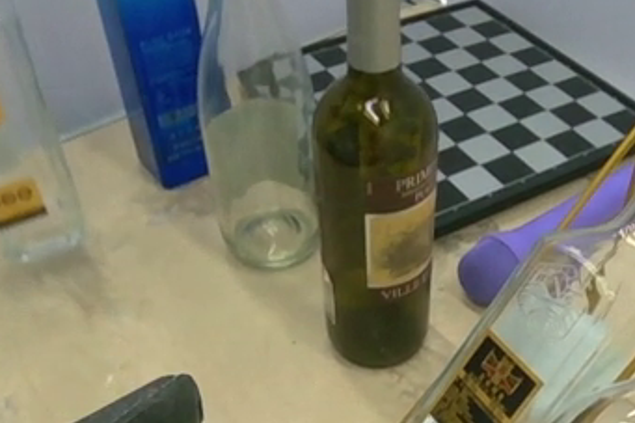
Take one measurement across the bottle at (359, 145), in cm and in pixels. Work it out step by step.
True size ≈ 6.9 cm
Endpoints: (313, 145), (436, 145)
Apparent size = 436 - 313 = 123 px
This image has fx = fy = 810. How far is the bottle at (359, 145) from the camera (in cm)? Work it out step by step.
Depth = focal length · true size / apparent size = 810 · 6.9 / 123 = 45.4 cm
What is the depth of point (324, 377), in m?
0.56
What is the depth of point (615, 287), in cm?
39.0
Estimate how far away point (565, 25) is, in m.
0.88
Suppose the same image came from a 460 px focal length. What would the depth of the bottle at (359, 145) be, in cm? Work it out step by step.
Depth = focal length · true size / apparent size = 460 · 6.9 / 123 = 25.8 cm
